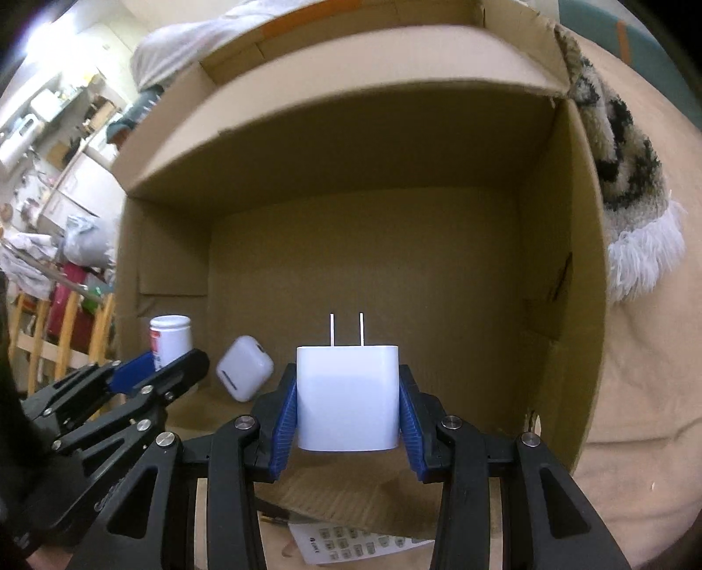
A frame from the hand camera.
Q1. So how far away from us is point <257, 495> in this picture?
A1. 10.8 cm

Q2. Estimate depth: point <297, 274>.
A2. 21.0 cm

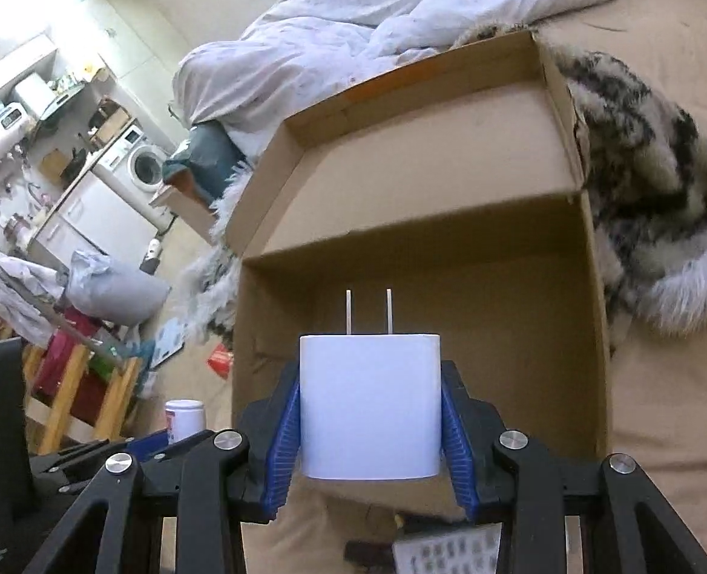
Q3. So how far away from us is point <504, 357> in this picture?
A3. 28.2 cm

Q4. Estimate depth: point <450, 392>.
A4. 9.8 cm

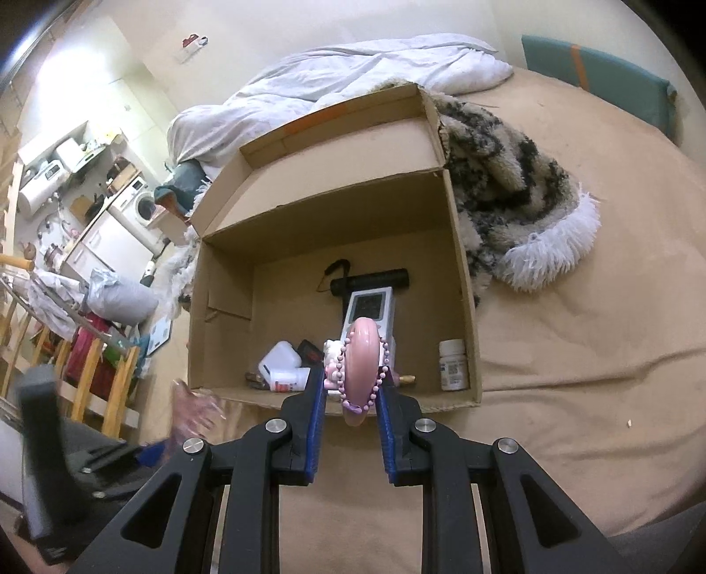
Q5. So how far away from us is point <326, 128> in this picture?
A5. 32.8 cm

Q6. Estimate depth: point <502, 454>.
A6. 6.0 cm

